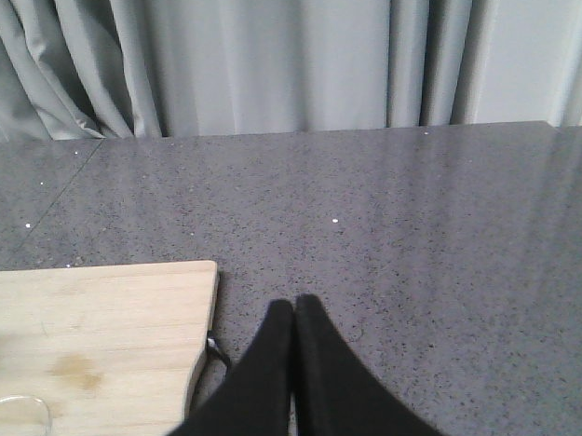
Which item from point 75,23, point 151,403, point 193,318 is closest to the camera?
point 151,403

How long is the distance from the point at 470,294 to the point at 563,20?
0.450 meters

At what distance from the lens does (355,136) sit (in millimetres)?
676

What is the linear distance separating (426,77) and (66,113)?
530mm

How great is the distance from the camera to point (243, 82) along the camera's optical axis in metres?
0.656

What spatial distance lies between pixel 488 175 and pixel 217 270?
0.359 metres

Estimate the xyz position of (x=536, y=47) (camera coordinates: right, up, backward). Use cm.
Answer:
(34.3, 23.8, -63.2)

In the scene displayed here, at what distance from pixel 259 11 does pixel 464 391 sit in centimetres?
51.2

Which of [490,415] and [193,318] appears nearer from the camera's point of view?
[490,415]

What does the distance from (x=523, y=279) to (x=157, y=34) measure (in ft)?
1.840

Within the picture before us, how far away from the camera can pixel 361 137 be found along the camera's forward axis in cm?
67.2

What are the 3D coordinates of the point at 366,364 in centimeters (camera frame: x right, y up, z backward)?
(5.6, -10.8, -34.0)

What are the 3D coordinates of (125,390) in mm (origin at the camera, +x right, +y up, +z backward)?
(-110, -115, -310)

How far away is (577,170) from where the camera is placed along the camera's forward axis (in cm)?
56.3

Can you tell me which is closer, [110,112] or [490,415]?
[490,415]

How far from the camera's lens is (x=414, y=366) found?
0.337 m

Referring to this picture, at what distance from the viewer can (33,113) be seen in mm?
693

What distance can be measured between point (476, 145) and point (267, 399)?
63.1 centimetres

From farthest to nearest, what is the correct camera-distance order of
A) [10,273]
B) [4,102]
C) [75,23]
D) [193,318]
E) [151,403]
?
[4,102]
[75,23]
[10,273]
[193,318]
[151,403]

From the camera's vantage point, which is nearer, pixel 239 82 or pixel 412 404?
pixel 412 404

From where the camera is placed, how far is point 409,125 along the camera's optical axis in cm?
69.9

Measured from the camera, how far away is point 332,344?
89 millimetres

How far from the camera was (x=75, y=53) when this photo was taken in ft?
2.024
